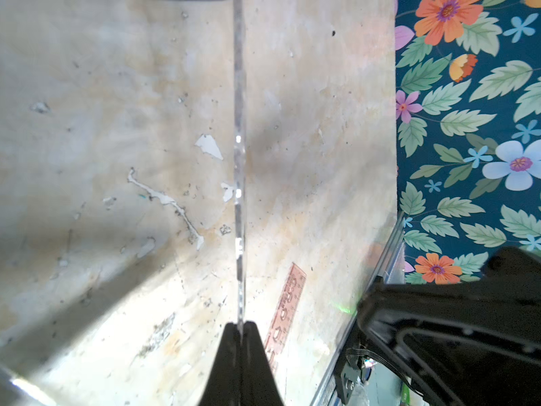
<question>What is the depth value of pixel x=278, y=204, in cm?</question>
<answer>19.2 cm</answer>
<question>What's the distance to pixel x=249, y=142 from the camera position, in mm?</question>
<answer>159 mm</answer>
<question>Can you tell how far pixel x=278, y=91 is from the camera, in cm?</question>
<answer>18.3 cm</answer>
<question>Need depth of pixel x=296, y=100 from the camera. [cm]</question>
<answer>20.4 cm</answer>
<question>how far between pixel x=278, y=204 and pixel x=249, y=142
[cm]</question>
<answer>5.7 cm</answer>
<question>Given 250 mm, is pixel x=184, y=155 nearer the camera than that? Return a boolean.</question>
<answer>true</answer>
